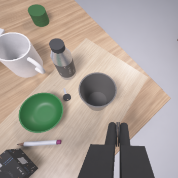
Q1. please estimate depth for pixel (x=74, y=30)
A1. 48.0 centimetres

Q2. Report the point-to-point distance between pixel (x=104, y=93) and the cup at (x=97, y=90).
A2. 2.1 centimetres

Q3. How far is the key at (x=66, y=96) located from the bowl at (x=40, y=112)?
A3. 7.7 centimetres

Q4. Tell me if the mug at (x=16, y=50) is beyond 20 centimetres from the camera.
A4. yes

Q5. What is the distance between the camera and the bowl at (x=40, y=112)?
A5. 37.2 centimetres

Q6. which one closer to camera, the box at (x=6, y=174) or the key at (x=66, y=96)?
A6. the box

